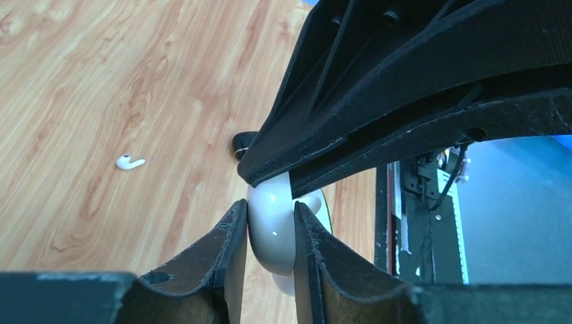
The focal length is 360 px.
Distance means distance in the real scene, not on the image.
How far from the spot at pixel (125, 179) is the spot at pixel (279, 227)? 0.333 m
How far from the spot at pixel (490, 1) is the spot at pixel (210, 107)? 0.455 m
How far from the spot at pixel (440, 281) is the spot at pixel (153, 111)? 0.467 m
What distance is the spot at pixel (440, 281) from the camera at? 0.516 m
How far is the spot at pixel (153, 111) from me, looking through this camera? 0.464 m
